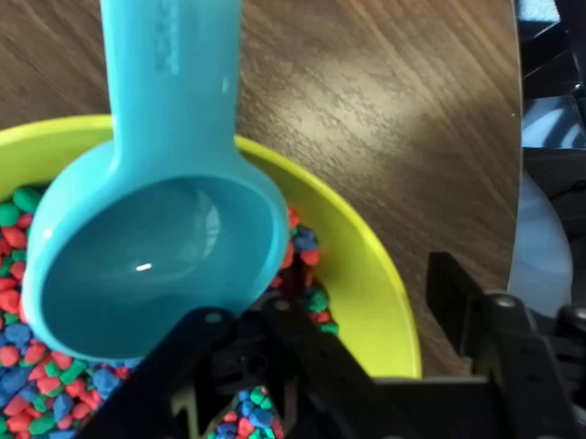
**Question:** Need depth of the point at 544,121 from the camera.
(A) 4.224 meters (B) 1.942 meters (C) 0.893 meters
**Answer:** C

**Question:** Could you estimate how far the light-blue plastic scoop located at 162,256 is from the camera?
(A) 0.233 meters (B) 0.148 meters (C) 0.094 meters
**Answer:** B

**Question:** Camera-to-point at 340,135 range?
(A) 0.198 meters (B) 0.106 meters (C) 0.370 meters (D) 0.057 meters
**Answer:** A

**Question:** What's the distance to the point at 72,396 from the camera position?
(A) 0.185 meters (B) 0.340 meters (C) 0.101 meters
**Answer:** A

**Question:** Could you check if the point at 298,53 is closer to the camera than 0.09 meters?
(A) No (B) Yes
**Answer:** A

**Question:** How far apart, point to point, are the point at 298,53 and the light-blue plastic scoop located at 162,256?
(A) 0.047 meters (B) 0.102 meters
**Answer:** B

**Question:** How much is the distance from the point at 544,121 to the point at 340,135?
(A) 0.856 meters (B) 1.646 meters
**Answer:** A

